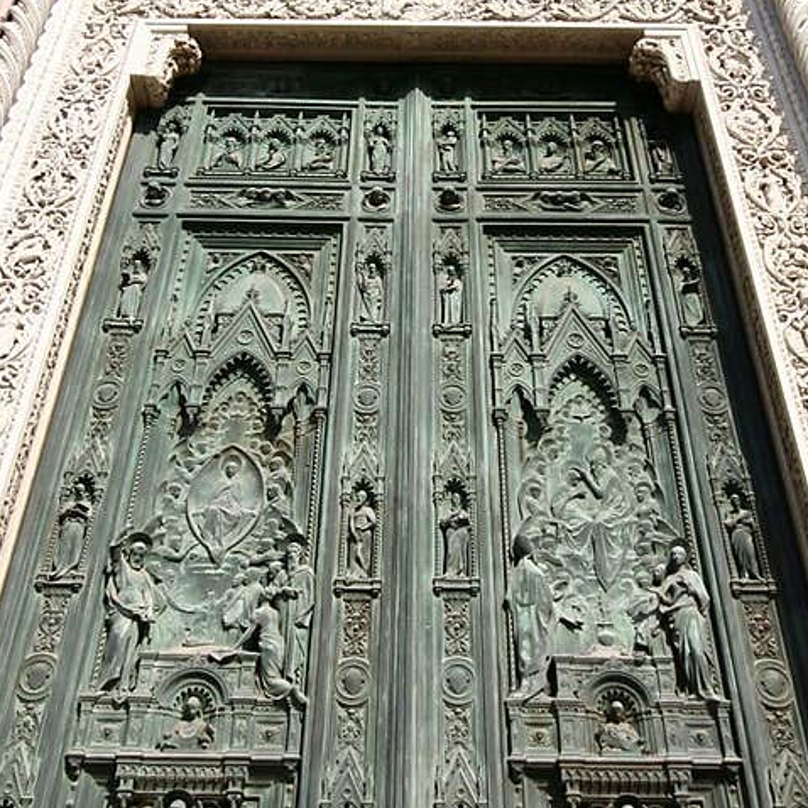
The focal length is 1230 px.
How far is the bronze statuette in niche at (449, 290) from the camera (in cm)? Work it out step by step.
Edges: (450, 253), (453, 329)
Actual size ~ 37.6 cm
Size in the image = sqrt((453 - 450)**2 + (329 - 253)**2) = 76 px
Depth = focal length * actual size / size in the image = 1230 * 37.6 / 76 = 608.5 cm
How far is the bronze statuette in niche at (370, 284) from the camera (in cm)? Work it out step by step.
Edges: (372, 249), (372, 327)
Actual size ~ 39.1 cm
Size in the image = 327 - 249 = 78 px
Depth = focal length * actual size / size in the image = 1230 * 39.1 / 78 = 616.6 cm
